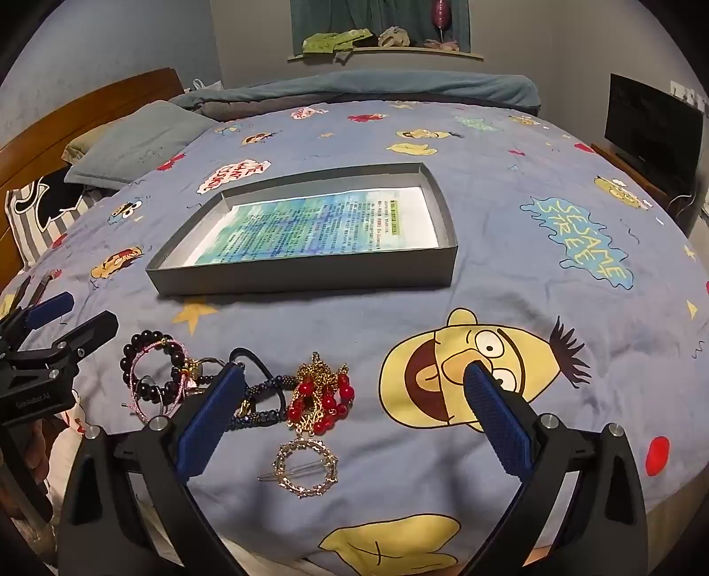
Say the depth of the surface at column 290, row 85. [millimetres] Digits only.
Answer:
983
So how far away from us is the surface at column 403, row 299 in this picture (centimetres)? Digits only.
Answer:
19.6
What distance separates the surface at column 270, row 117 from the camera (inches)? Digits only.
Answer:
35.6
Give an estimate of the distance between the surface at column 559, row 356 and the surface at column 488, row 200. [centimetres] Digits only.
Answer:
21.5
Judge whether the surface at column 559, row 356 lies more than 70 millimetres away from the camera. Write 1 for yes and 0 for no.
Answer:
1
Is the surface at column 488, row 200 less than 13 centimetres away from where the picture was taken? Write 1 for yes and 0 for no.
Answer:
0
